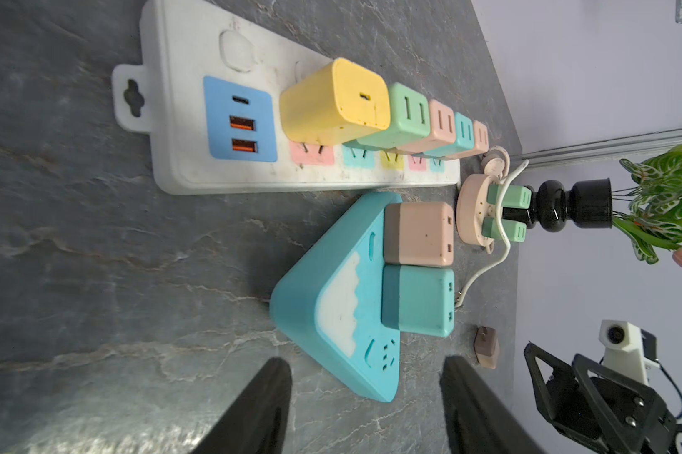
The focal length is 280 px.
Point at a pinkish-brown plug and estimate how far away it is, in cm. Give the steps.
Location: (419, 235)
Edge pixels: (384, 234), (453, 234)
Span in pixels = 453 − 384 = 69 px
Real span ≈ 4.6 cm
Depth = focal length × real span / span in pixels = 280 × 4.6 / 69 = 18.7 cm
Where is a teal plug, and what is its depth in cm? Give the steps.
Location: (419, 301)
Edge pixels: (382, 298), (453, 303)
Span in pixels = √((453 − 382)² + (303 − 298)²) = 71 px
Real span ≈ 4.6 cm
Depth = focal length × real span / span in pixels = 280 × 4.6 / 71 = 18.1 cm
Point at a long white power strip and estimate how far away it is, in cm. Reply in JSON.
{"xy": [200, 74], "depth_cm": 11.9}
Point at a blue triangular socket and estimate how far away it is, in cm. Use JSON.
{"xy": [334, 304], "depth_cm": 14.4}
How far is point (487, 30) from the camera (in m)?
0.556
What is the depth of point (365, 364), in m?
0.172
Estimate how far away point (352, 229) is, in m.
0.181
